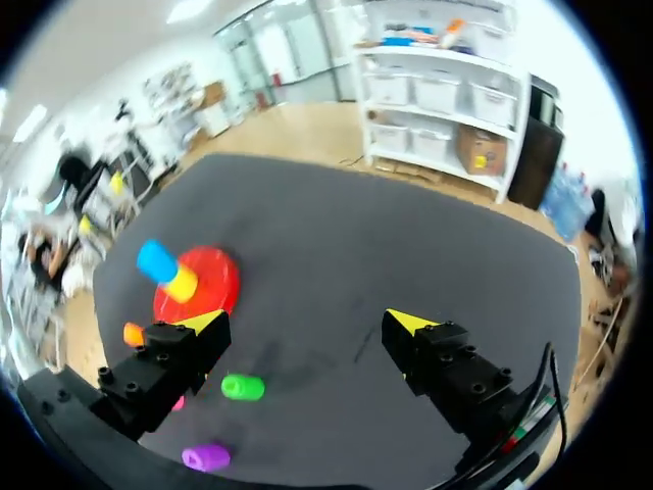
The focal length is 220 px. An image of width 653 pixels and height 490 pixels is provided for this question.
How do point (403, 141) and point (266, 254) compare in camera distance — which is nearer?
point (266, 254)

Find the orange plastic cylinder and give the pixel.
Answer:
(134, 333)

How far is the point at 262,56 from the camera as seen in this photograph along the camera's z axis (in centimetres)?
342.6

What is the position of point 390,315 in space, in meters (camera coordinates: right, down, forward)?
(0.038, 0.038, 0.097)

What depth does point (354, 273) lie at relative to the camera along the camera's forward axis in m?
0.29

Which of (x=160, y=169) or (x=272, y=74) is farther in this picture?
(x=272, y=74)

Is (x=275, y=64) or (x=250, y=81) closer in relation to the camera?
(x=275, y=64)

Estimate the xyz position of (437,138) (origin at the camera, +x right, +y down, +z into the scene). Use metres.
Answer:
(0.800, -0.651, 1.123)

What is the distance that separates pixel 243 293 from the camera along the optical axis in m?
0.30

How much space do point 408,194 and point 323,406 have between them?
364mm

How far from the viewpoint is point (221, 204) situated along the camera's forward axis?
0.47 metres

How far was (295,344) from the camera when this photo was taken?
241 mm

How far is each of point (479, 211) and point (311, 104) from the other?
3932 mm

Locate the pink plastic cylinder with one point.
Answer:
[181,405]

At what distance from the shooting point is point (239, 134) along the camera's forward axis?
10.412 ft

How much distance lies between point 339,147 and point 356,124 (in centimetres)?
66.1

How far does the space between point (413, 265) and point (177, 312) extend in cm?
36.0

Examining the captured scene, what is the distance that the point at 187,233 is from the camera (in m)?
0.43

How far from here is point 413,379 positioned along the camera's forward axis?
66 mm
